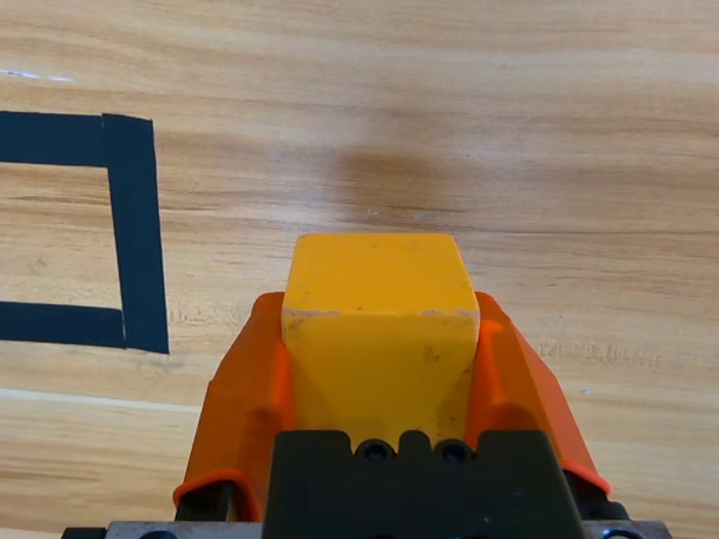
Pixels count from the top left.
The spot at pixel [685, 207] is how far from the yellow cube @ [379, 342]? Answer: approx. 6.2 inches
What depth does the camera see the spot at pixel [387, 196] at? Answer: approx. 8.3 inches
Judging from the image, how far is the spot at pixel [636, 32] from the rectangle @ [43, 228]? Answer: approx. 9.4 inches
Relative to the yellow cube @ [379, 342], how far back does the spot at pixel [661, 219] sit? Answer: approx. 3.8 inches
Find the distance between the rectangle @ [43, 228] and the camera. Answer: approx. 8.8 inches
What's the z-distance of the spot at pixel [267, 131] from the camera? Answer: approx. 8.1 inches
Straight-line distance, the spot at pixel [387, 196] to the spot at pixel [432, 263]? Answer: approx. 3.5 inches
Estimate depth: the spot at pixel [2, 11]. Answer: approx. 7.7 inches
